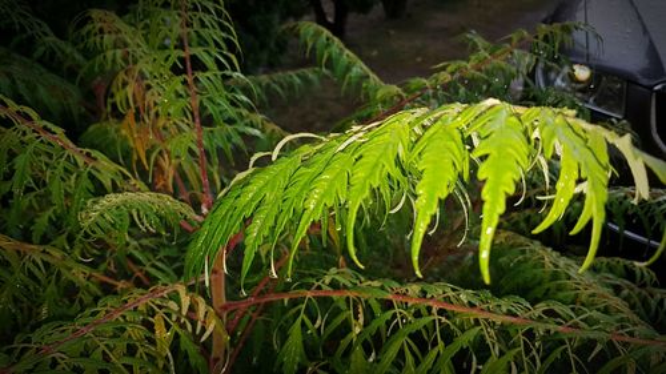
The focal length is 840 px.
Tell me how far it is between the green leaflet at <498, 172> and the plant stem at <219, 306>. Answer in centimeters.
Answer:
32.9 cm
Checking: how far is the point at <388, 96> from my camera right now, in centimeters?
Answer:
83.6 cm
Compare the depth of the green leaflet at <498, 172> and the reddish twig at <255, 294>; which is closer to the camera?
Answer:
The green leaflet
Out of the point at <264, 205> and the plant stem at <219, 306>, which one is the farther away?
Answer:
The plant stem at <219, 306>
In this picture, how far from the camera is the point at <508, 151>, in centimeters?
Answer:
40.4 cm
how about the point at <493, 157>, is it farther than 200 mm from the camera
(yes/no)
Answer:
Yes
